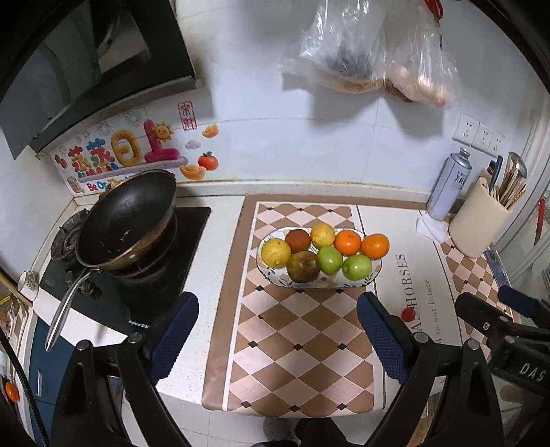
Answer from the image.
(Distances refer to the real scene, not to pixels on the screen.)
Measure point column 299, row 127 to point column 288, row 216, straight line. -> 23.6 centimeters
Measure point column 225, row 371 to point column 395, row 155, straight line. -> 66.1 centimeters
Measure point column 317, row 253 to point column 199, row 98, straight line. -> 46.1 centimeters
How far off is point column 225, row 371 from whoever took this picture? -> 32.0 centimeters
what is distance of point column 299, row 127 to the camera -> 47.3 centimeters
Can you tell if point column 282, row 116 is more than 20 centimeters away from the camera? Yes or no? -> yes
